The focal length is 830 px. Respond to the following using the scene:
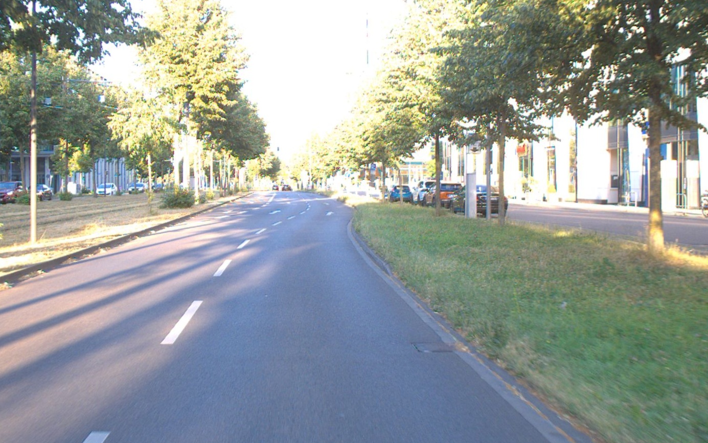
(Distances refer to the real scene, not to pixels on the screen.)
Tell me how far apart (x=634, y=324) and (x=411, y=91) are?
2354 centimetres

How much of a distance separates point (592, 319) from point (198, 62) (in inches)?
1353

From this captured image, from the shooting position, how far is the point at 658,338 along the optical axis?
7712 millimetres

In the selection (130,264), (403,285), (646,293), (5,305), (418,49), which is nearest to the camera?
(5,305)

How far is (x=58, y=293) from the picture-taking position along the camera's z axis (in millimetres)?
11330

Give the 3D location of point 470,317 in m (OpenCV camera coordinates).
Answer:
(1.30, 1.02, 9.36)

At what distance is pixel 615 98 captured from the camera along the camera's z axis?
1547cm

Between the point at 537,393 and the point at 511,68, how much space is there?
10.6 m

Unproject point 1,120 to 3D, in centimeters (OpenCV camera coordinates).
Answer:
(-2148, -581, 4902)

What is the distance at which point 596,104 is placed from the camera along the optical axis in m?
15.5

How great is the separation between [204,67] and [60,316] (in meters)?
31.7

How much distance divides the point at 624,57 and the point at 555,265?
13.2ft

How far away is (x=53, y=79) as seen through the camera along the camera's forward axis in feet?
165

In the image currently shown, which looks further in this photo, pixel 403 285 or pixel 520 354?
pixel 403 285

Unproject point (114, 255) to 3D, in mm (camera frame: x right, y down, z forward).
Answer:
(-5141, 689, 17498)

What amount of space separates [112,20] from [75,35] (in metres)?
1.07

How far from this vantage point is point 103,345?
26.0 feet

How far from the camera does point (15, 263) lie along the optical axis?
13528 mm

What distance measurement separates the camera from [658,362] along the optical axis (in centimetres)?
661

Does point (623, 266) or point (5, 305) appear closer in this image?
point (5, 305)

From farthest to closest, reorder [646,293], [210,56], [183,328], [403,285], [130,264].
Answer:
[210,56] → [130,264] → [403,285] → [646,293] → [183,328]

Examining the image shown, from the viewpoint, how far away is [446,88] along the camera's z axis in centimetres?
2561

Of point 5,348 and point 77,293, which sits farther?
point 77,293
